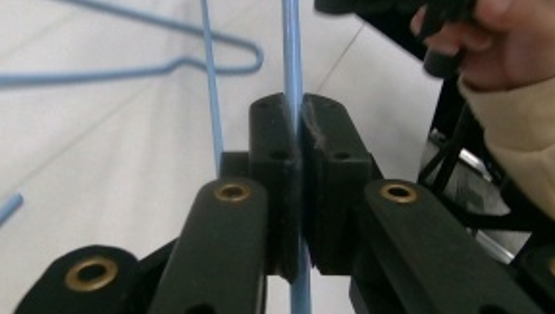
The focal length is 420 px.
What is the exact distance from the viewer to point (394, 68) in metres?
0.427

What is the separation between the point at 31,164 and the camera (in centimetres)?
20.2

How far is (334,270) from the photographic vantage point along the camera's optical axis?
3.62 inches

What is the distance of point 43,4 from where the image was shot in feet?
0.872

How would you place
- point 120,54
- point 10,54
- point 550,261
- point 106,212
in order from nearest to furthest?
point 550,261, point 106,212, point 10,54, point 120,54

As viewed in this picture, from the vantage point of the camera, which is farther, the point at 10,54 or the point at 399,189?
the point at 10,54

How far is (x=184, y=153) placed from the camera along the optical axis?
250 mm

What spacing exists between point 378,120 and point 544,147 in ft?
0.402

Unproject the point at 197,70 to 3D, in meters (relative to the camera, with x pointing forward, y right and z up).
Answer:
(0.296, -0.057, 0.061)

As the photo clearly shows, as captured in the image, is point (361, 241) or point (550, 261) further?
point (361, 241)

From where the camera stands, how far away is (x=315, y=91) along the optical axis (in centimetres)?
34.6

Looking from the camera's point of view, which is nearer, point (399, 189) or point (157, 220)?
point (399, 189)

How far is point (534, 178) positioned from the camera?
1.014 feet

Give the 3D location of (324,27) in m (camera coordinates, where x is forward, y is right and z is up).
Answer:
(0.412, 0.046, 0.125)

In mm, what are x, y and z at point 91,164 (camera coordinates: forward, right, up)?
(217, -98, -4)

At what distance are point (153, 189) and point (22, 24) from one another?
0.133 meters

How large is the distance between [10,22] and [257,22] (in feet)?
0.621

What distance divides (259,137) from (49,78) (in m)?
0.189

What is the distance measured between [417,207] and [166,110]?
213mm

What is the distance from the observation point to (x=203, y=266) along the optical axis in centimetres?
6.0

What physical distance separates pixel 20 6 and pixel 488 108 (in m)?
0.321

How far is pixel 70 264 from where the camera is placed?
63 millimetres

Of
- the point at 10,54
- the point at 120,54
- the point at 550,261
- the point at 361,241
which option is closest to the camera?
the point at 550,261
